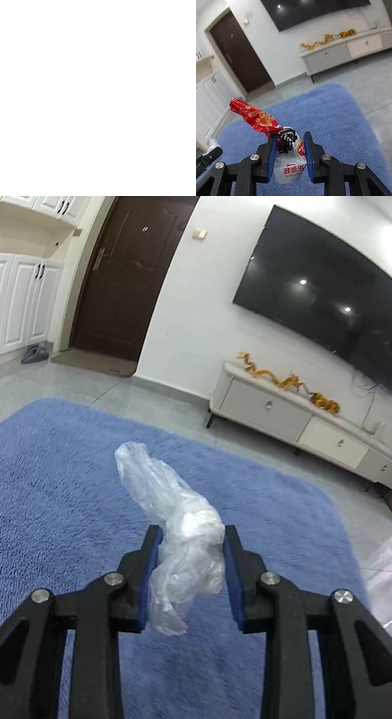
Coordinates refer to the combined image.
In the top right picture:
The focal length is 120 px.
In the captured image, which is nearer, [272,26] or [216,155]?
[216,155]

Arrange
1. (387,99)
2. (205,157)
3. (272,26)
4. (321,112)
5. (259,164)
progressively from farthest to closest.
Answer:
1. (272,26)
2. (387,99)
3. (321,112)
4. (205,157)
5. (259,164)

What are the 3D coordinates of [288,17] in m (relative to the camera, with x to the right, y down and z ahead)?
(-0.067, -1.095, 1.313)

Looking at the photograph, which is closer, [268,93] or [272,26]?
[272,26]

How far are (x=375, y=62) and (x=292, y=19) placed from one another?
126.2 cm

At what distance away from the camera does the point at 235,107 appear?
11.9 centimetres

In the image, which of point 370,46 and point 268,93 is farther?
point 268,93

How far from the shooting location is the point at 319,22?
54.20 inches

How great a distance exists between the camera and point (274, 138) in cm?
10.2

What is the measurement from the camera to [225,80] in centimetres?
232.4

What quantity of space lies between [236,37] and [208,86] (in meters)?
1.19

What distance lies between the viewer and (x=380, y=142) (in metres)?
0.52

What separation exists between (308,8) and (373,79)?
119.9 centimetres

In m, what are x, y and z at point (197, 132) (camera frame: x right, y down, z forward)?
(-1.492, 0.506, 1.286)

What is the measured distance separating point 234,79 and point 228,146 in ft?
7.94

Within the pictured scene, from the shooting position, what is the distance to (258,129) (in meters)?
0.11

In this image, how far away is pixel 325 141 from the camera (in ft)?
0.74

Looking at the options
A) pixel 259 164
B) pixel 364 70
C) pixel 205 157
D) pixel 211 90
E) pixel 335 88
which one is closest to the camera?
pixel 259 164

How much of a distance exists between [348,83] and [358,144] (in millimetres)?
1138

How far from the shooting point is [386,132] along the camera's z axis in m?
0.54

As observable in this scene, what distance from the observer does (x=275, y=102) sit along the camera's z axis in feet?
5.33

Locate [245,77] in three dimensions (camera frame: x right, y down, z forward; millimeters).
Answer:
(-1131, -484, 2557)

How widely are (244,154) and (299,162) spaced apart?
28.2 cm
